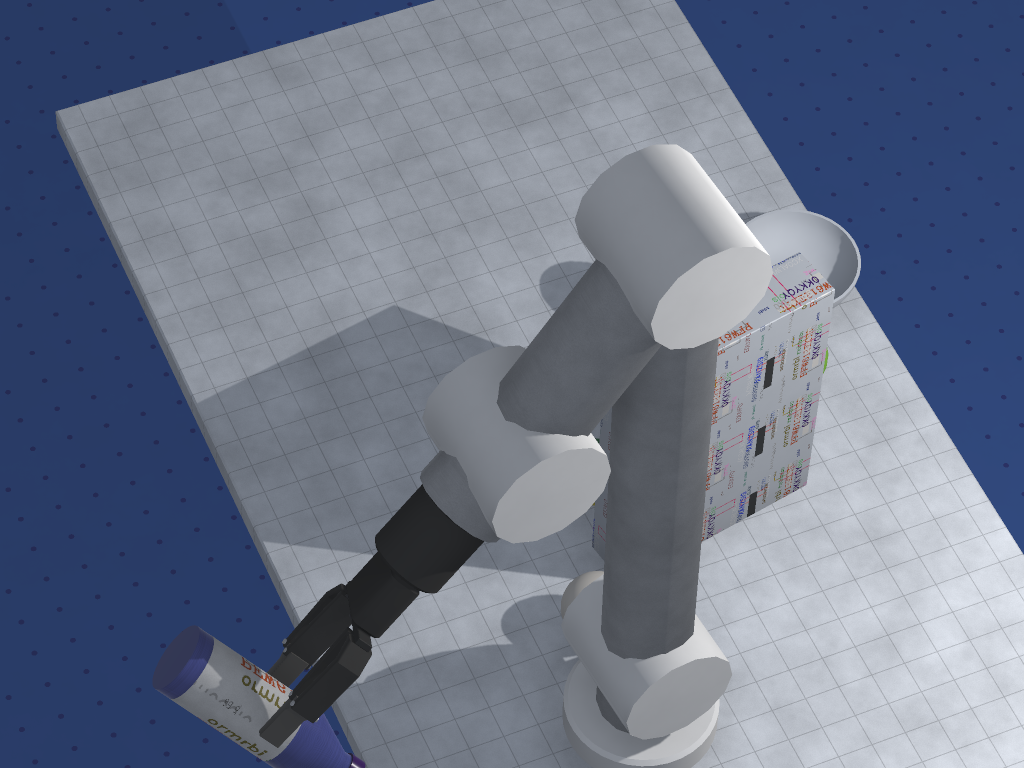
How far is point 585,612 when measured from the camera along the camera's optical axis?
3219mm

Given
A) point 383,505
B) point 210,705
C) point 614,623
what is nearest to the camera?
point 210,705

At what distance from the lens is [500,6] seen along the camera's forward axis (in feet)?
12.693

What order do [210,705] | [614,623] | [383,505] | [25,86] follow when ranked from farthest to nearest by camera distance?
[25,86], [383,505], [614,623], [210,705]

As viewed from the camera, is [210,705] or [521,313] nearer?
[210,705]

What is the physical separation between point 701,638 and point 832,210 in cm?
155.8

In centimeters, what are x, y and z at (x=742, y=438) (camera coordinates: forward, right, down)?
(335.2, 21.0, 5.0)

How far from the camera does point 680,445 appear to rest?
293.3cm

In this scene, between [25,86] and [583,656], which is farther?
[25,86]

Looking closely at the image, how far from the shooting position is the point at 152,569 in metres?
4.299

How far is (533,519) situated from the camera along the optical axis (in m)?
2.896

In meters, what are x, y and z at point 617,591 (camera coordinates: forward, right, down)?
(3.117, 0.089, 0.176)

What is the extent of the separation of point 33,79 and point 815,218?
1.472 metres

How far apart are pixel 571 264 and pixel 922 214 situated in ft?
3.672

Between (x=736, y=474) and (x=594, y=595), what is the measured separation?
0.801ft

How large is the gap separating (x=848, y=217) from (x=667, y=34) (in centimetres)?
86.7

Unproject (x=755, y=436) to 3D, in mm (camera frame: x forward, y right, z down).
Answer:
(3364, 223, 48)

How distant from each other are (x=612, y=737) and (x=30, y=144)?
67.49 inches

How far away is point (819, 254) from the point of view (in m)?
3.656

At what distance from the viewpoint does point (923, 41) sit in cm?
485.4

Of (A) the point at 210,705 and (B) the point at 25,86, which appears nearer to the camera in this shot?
(A) the point at 210,705

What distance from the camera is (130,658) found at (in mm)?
4221

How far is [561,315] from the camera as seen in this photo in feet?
9.283
